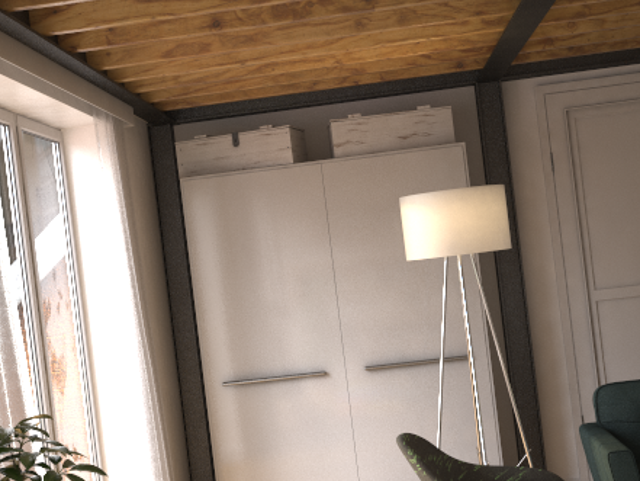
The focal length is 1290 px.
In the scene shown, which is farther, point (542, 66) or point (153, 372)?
point (542, 66)

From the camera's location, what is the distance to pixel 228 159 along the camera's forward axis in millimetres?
6860

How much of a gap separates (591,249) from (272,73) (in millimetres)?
2273

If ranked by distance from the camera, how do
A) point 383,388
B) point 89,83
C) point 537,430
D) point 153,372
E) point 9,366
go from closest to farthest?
point 9,366, point 89,83, point 153,372, point 383,388, point 537,430

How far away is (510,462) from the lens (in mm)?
7281

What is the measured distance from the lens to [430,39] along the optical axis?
5648 millimetres

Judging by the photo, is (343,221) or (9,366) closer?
(9,366)

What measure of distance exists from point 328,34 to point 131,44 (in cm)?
86

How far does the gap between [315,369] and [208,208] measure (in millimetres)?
1022

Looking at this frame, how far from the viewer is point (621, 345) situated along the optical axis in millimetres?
7246

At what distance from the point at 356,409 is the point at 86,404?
4.91 ft

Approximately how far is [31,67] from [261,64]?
5.74ft

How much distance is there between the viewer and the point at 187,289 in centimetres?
723

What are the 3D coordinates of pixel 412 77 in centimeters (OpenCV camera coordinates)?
(49, -85, 684)

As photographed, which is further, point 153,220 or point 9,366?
point 153,220

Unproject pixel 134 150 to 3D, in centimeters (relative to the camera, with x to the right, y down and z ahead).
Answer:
(-98, -48, 677)

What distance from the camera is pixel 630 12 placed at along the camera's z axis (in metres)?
5.60

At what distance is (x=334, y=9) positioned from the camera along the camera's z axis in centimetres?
478

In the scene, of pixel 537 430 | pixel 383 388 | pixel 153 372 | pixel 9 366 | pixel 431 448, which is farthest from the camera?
pixel 537 430

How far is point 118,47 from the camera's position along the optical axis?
5.29 meters

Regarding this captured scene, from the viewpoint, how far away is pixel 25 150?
18.0 feet

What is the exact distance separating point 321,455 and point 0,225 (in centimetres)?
318

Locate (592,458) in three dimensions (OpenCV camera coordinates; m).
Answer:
(1.20, 0.96, 5.70)
